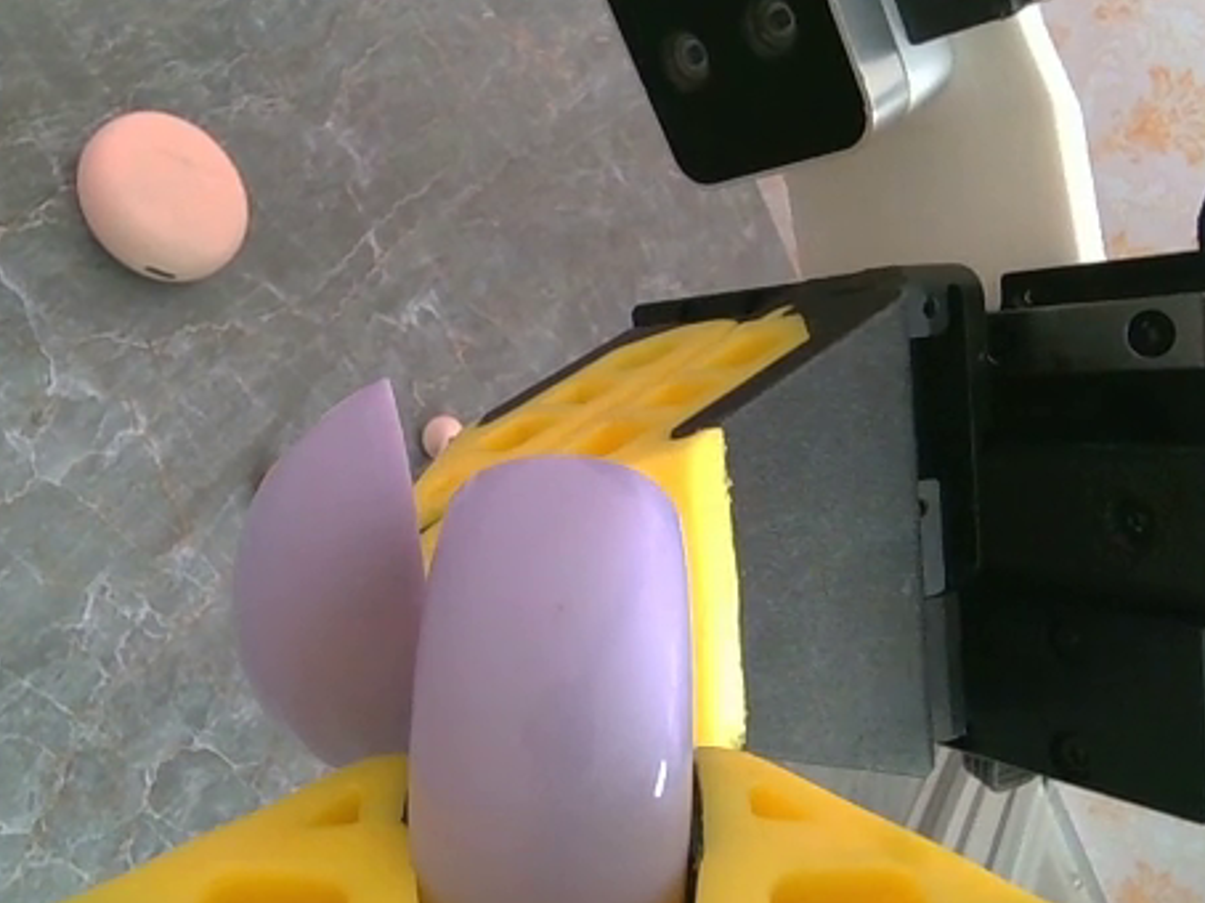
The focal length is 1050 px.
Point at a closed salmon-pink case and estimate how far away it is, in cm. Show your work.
Location: (163, 195)
Edge pixels: (96, 131), (228, 262)
Size in the image = √((228 - 96)² + (262 - 131)²) = 186 px
Real size ≈ 4.9 cm
Distance = focal length × real size / size in the image = 1050 × 4.9 / 186 = 27.7 cm
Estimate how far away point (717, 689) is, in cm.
10.8
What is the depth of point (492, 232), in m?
0.437
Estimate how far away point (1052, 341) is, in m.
0.139
